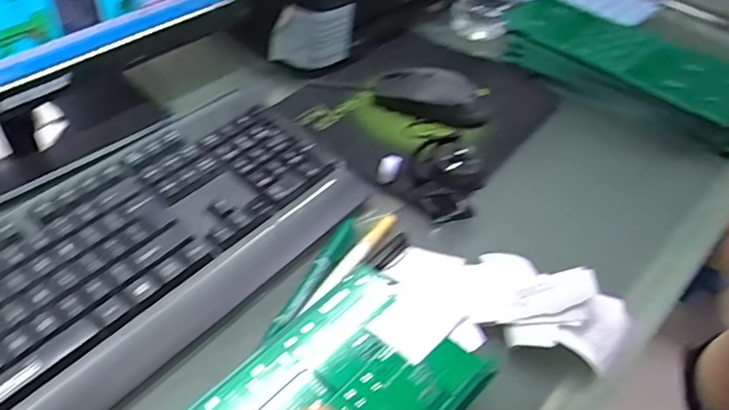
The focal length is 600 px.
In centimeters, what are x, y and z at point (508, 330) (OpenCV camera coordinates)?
(9.8, 8.8, 42.5)

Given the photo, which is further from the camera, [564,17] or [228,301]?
[564,17]

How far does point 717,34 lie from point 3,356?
0.846 metres

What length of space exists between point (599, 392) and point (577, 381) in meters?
0.015

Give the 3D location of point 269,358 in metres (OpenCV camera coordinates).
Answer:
(-0.055, 0.088, 0.335)

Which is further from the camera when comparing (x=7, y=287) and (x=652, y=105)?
(x=652, y=105)

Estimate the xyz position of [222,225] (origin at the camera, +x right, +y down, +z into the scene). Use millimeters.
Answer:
(-106, 15, 436)

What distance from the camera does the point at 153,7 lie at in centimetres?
51.2

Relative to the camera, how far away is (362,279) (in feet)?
1.262

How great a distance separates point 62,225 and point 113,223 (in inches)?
1.35

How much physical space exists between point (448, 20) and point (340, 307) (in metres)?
0.484

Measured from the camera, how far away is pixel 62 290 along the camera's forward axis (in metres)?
0.368

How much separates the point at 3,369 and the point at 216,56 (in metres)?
0.400

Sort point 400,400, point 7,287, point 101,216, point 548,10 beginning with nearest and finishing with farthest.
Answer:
point 400,400 < point 7,287 < point 101,216 < point 548,10

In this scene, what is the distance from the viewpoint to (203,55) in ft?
2.057

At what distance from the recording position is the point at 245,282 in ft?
1.396

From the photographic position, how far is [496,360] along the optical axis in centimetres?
42.7

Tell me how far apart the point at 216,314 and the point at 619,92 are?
450 mm

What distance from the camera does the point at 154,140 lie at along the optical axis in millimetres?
473

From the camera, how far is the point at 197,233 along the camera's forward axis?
1.404ft

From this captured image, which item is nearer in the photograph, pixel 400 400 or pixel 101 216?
pixel 400 400

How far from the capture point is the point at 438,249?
49.2 cm

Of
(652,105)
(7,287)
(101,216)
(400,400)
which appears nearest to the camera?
(400,400)
